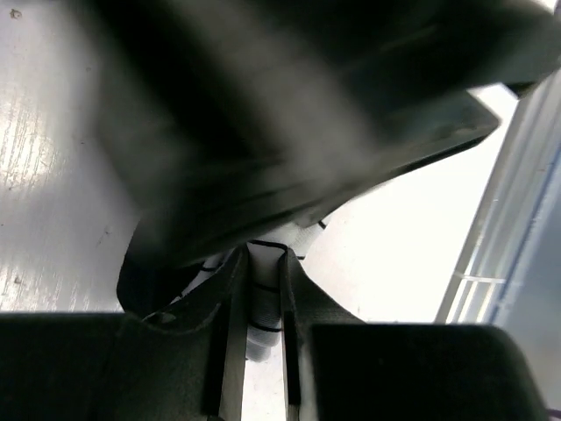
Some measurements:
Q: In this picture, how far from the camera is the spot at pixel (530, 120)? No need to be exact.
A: ~26 cm
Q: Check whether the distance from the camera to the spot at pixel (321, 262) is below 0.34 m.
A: Yes
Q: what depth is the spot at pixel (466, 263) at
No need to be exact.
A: ~27 cm
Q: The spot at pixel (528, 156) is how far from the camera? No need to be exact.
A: ~27 cm
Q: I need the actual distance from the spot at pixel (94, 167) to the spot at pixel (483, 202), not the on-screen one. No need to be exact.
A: ~26 cm
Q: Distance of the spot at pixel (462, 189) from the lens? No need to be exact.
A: ~24 cm
